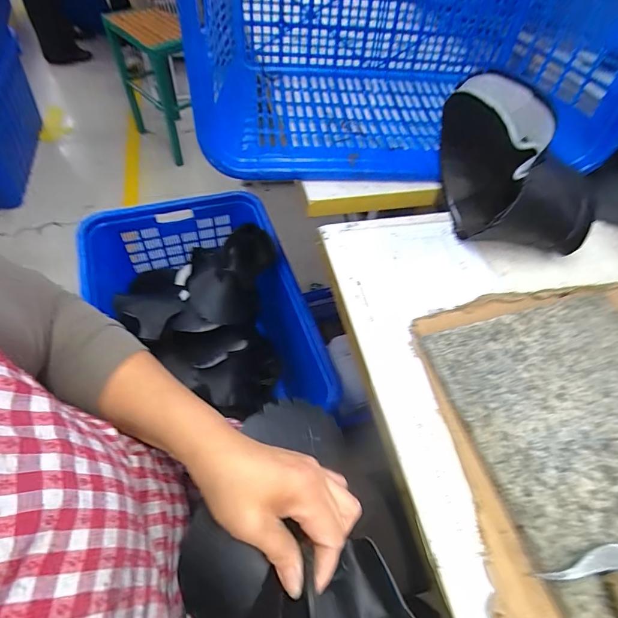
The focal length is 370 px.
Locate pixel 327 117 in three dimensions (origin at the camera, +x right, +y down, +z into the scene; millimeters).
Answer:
(39, -398, 780)

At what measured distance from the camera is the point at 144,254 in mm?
1184

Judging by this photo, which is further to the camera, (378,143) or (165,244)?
(165,244)

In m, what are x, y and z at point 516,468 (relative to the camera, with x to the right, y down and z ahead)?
(0.218, 0.167, 0.393)

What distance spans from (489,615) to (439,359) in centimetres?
24.7

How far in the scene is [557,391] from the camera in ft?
1.471

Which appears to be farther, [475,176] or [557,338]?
[475,176]

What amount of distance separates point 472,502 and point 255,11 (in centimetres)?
98.4

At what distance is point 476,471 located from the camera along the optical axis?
0.406 metres

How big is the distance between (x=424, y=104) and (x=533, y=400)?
27.79 inches

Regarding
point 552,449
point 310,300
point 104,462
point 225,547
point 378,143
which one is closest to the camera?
point 104,462

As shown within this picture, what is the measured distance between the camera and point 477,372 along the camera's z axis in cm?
45.2

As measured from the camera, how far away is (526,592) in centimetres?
35.3

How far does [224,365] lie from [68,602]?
78.8 centimetres

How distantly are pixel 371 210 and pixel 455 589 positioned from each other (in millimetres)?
572

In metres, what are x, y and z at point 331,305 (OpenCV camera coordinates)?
(0.072, -0.011, 1.198)

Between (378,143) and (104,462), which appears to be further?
(378,143)

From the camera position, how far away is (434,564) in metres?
0.366

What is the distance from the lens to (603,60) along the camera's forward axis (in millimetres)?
686

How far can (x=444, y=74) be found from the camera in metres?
0.918

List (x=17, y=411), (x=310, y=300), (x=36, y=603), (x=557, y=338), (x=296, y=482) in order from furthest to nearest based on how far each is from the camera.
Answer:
(x=310, y=300), (x=557, y=338), (x=296, y=482), (x=17, y=411), (x=36, y=603)

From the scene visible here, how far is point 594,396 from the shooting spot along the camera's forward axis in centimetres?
45.0

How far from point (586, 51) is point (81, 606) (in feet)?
3.477
